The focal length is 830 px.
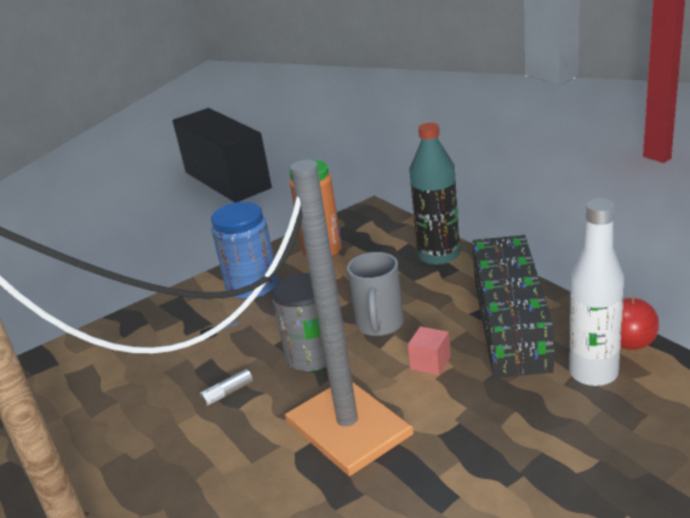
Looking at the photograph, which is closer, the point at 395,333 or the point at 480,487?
the point at 480,487

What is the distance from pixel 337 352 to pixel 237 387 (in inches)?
8.25

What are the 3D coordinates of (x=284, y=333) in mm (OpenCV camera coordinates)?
(-76, 93, 1052)

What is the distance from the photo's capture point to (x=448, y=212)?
47.92 inches

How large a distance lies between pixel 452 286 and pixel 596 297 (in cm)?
31.4

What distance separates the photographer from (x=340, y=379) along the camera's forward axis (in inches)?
36.16

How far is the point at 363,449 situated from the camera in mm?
919

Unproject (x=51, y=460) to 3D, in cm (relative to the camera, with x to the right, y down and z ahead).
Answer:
(-25.1, 17.4, 73.5)

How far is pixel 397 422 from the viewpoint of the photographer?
0.948 meters

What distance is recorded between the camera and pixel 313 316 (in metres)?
1.028

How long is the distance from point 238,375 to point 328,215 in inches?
12.68

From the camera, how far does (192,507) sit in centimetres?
90.3

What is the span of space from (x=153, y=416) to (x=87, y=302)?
190.8 cm

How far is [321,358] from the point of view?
1062mm

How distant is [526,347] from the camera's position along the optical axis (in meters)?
0.986
